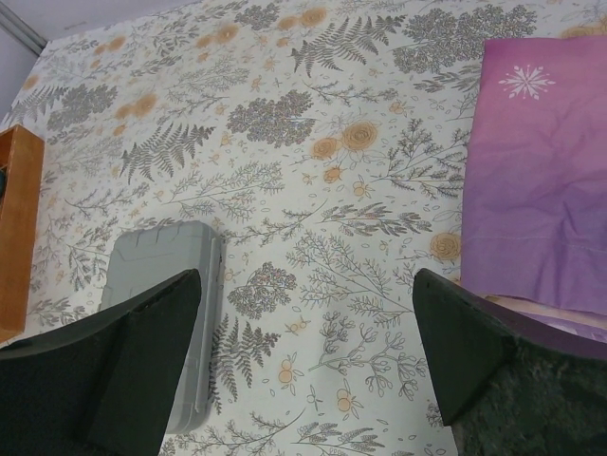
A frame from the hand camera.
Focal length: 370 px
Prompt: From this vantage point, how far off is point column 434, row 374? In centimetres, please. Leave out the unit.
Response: 12.3

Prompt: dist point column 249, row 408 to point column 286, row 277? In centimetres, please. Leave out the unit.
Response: 12.3

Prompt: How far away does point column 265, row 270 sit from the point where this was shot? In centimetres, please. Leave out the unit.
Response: 38.3

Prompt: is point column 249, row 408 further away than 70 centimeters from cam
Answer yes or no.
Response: no

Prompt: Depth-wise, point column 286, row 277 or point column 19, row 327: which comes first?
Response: point column 286, row 277

